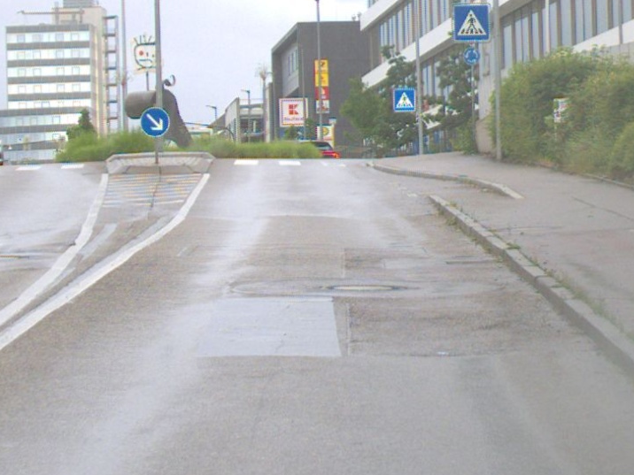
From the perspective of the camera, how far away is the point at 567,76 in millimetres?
57921

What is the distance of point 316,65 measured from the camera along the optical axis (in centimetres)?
6363

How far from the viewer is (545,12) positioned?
63685mm

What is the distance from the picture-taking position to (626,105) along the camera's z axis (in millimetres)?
51659

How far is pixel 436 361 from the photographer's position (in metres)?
16.8

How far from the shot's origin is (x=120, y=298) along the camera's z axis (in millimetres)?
22181

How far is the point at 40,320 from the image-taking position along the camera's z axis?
66.4 feet
